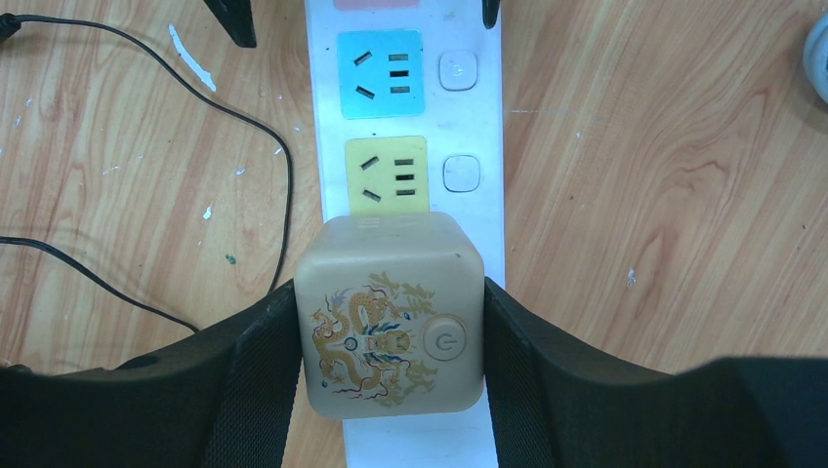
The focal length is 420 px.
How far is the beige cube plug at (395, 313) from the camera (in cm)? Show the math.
Actual size ≈ 5.4 cm
Endpoints: (299, 320), (481, 308)
Size in the image = √((481 - 299)² + (320 - 308)²) = 182 px
Distance from the camera = focal length · actual size / size in the image = 420 · 5.4 / 182 = 12.5 cm
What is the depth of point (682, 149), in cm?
21.0
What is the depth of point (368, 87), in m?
0.168
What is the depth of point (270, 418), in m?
0.107
